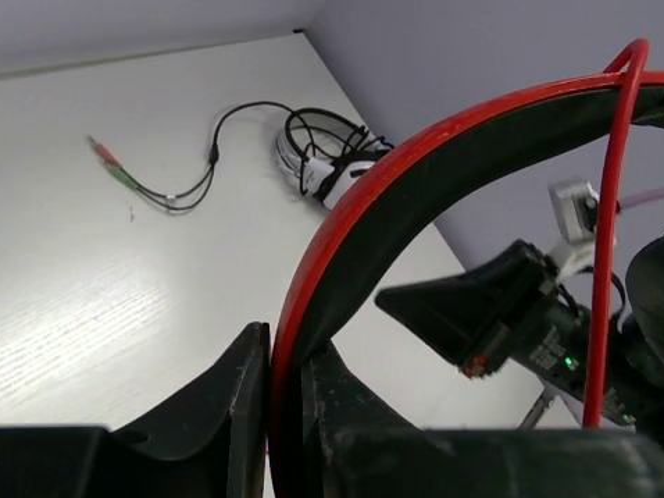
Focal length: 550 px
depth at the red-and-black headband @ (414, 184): 4.5 in.
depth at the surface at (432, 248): 33.7 in.
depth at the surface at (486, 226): 33.6 in.
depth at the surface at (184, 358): 21.4 in.
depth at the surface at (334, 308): 4.6 in.
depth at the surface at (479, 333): 15.7 in.
